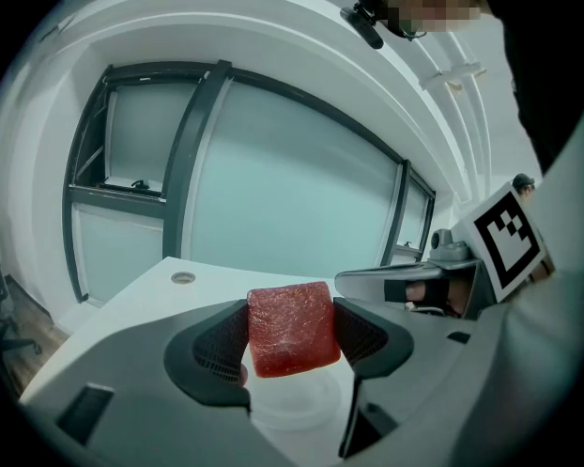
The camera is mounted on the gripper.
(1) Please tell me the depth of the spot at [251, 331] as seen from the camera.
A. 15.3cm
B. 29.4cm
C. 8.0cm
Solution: C
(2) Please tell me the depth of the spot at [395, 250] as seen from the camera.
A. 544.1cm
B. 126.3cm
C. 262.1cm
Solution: B
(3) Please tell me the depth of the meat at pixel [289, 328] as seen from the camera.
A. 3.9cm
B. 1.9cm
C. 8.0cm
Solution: C
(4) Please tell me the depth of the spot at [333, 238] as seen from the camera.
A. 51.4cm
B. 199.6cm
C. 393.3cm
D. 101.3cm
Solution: D
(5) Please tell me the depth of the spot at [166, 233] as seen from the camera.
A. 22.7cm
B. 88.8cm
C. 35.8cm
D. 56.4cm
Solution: D
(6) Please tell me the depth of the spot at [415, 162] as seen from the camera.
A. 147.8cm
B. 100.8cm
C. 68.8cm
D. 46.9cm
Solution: B
